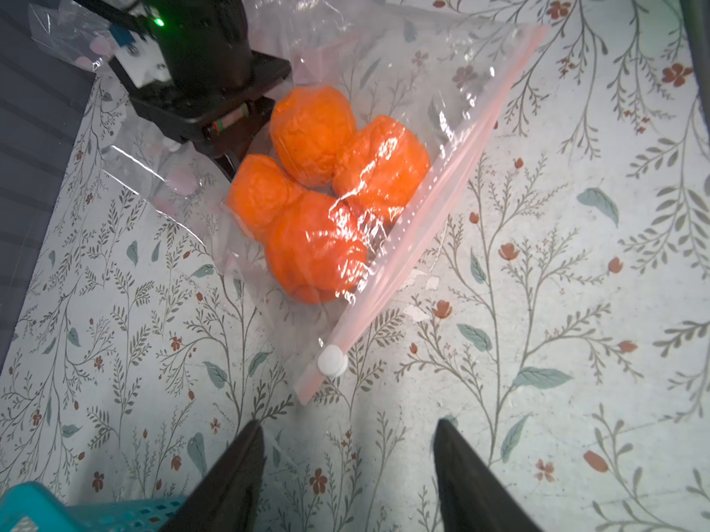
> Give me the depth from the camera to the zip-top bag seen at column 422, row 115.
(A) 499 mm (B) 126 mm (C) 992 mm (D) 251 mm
D
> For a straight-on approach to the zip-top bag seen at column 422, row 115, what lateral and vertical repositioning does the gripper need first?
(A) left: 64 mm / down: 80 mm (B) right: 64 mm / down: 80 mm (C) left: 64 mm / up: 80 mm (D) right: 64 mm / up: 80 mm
D
